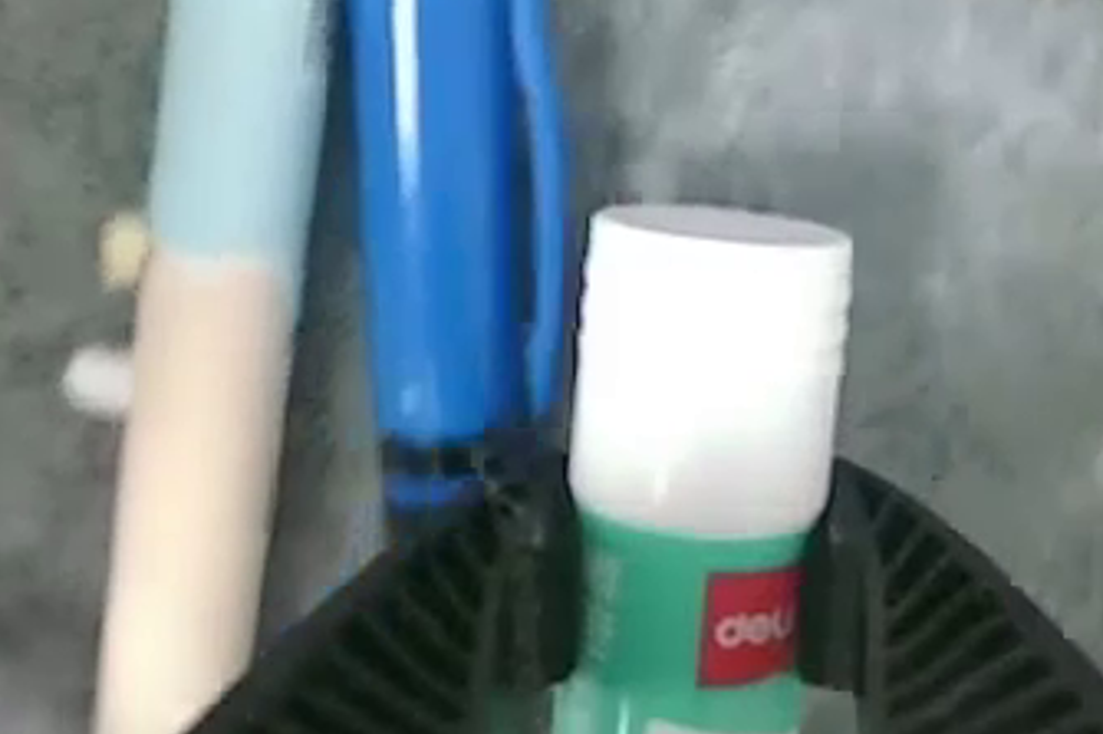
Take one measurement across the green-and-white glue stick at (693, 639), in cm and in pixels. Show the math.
True span ≈ 1.7 cm
Edges: (585, 630), (795, 648)
Apparent span = sqrt((795 - 585)^2 + (648 - 630)^2) = 211 px
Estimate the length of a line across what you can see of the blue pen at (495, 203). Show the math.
True span ≈ 1.6 cm
Edges: (363, 213), (567, 199)
Apparent span = sqrt((567 - 363)^2 + (213 - 199)^2) = 204 px
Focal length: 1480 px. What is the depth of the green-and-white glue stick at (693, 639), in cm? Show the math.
Depth = focal length * true span / apparent span = 1480 * 1.7 / 211 = 11.9 cm
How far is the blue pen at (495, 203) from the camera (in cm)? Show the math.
Depth = focal length * true span / apparent span = 1480 * 1.6 / 204 = 11.6 cm
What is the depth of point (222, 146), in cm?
11.2
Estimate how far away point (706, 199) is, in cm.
12.5
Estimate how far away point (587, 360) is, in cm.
12.3
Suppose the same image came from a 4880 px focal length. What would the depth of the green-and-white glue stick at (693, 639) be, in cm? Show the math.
Depth = focal length * true span / apparent span = 4880 * 1.7 / 211 = 39.3 cm
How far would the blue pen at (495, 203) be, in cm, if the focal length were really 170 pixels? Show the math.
Depth = focal length * true span / apparent span = 170 * 1.6 / 204 = 1.3 cm
